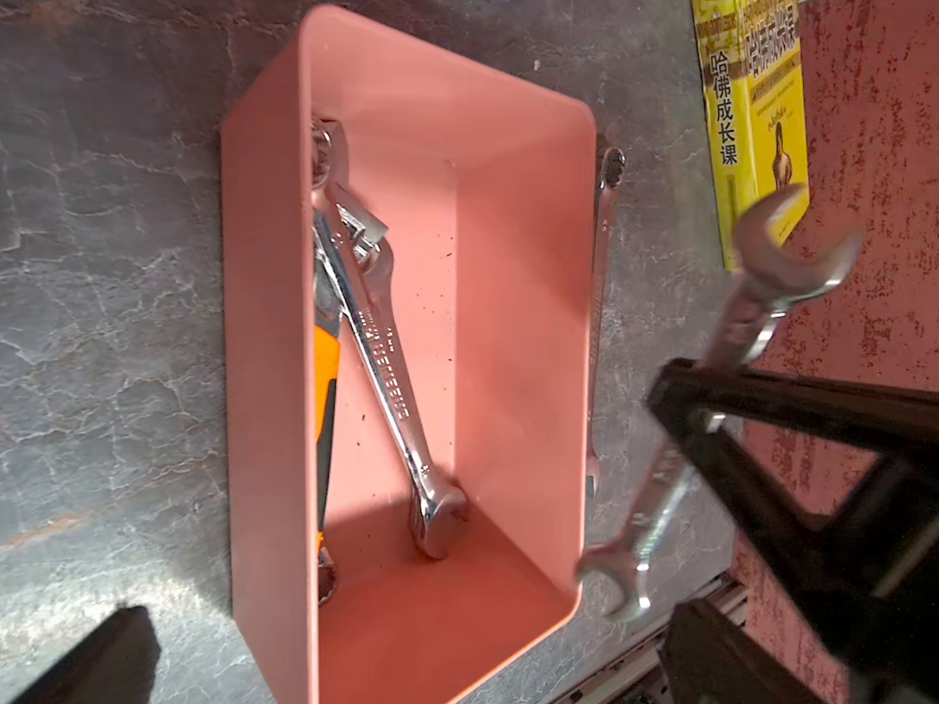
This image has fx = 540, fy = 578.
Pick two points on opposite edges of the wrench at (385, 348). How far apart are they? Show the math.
Real span ≈ 20.5 cm
Opposite edges: (328, 169), (448, 547)
Span in the image = √((448 − 328)² + (547 − 169)²) = 397 px
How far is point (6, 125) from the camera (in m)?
0.18
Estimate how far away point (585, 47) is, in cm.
39.3
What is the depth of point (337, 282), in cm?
24.4
